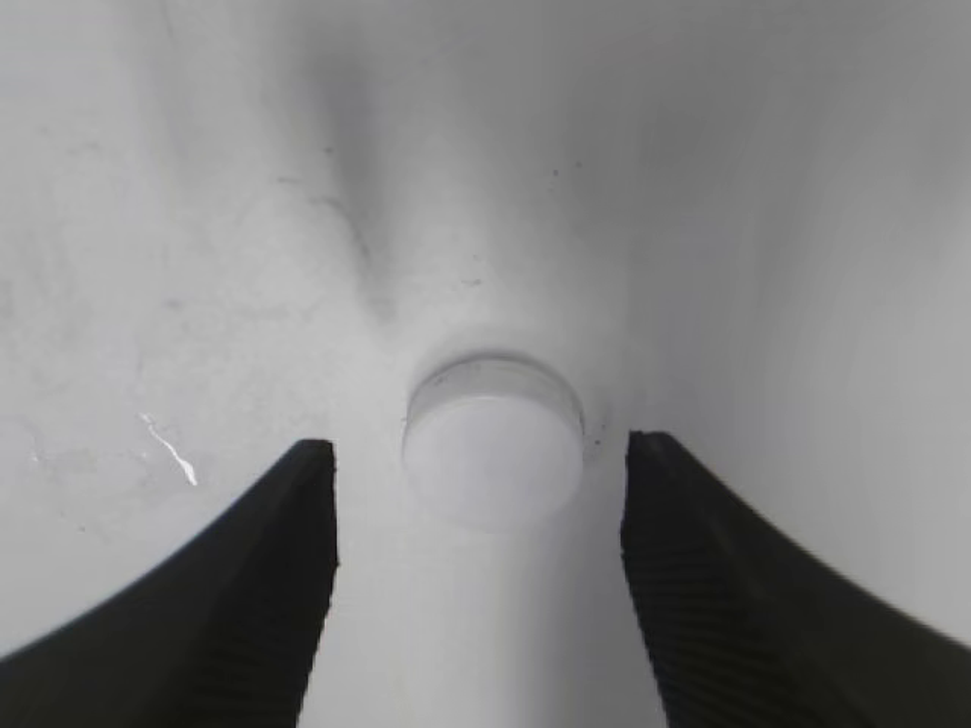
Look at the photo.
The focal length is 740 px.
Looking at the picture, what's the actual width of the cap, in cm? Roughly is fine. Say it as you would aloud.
four centimetres
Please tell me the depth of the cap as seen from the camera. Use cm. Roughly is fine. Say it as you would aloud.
sixteen centimetres
